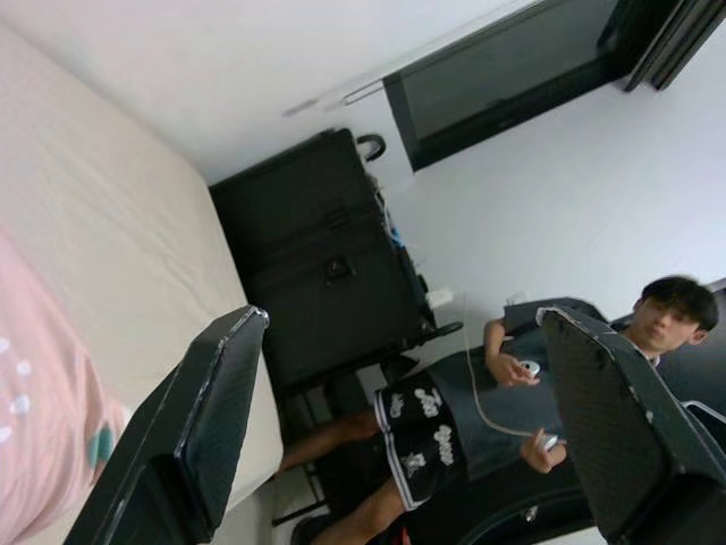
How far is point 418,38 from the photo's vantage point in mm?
1092

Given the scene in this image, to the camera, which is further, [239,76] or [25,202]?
[239,76]

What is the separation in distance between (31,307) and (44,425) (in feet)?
0.33

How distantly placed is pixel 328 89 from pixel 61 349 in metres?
0.93

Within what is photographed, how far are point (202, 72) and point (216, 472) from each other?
1.00 m

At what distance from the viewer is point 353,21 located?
94.2 cm

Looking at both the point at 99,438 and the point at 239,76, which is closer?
the point at 99,438

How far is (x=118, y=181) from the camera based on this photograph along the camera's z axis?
81.7 cm

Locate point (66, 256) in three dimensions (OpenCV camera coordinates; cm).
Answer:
(-42.6, -2.5, 62.4)

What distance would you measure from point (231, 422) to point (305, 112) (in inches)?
46.96

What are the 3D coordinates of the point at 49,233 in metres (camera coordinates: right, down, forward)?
(-0.440, -0.055, 0.609)

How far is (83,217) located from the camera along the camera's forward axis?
69.1 cm

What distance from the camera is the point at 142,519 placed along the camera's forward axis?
6.4 centimetres

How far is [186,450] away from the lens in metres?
0.07

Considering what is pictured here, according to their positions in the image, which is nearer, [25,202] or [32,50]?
[25,202]

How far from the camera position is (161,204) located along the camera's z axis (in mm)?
920

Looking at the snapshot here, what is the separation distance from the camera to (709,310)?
1.13 metres
